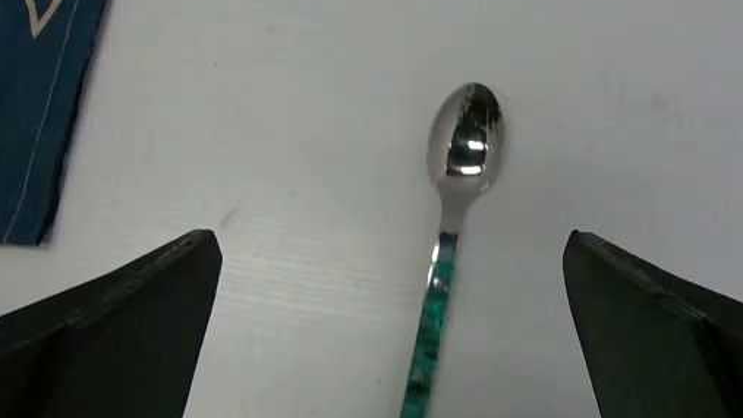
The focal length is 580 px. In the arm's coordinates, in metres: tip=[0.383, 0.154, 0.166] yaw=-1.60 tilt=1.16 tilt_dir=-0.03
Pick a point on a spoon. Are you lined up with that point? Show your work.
Spoon: pixel (438, 289)
Going straight down, the gripper lands at: (391, 296)
Offset right in the image ≈ 0.025 m
Offset up in the image ≈ 0.003 m
Image right, in the arm's axes = (cos(yaw), sin(yaw)) = (cos(-1.60), sin(-1.60)) = (-0.029, -1.000)
Image up, in the arm's axes = (-sin(yaw), cos(yaw)) = (1.000, -0.029)
Move = offset right × image right + offset up × image up = 0.025 × (-0.029, -1.000) + 0.003 × (1.000, -0.029) = (0.002, -0.025) m
New position = tip + move = (0.383, 0.154) + (0.002, -0.025) = (0.385, 0.129) m
Distance to move = √(0.002² + (-0.025)²) = 0.025 m
Lined up (within 0.02 m)? 0.025 ≥ 0.02, so no
